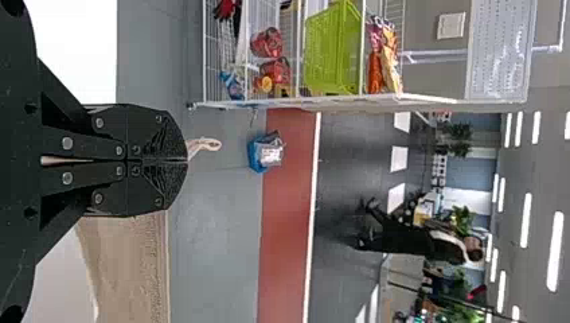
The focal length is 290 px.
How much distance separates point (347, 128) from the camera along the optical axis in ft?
12.086

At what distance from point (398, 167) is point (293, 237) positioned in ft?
15.626

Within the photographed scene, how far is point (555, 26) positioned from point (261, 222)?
195.0cm

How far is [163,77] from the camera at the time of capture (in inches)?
55.14

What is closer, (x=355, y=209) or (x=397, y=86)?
(x=397, y=86)

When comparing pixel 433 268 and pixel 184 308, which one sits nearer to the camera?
pixel 184 308

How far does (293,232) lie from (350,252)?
1.814 metres

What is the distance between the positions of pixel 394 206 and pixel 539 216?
2622mm

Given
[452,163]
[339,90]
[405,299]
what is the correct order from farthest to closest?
[452,163] > [405,299] > [339,90]

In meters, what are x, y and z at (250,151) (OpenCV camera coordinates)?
(-0.234, -0.060, 1.985)

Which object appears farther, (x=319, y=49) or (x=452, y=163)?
(x=452, y=163)

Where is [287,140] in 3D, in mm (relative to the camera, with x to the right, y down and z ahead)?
(16, -164, 2443)

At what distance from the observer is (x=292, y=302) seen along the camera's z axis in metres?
2.761

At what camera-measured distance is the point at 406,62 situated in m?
1.544

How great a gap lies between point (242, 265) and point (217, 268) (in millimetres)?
269

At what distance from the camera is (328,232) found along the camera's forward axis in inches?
134.31

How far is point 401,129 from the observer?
666.2 cm

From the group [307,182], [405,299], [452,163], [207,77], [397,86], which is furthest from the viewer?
[452,163]

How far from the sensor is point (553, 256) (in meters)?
4.580

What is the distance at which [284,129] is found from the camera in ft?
7.879

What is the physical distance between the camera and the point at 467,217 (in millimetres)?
8583

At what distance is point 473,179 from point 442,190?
1.162 m

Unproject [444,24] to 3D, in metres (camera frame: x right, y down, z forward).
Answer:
(0.851, -0.723, 1.542)
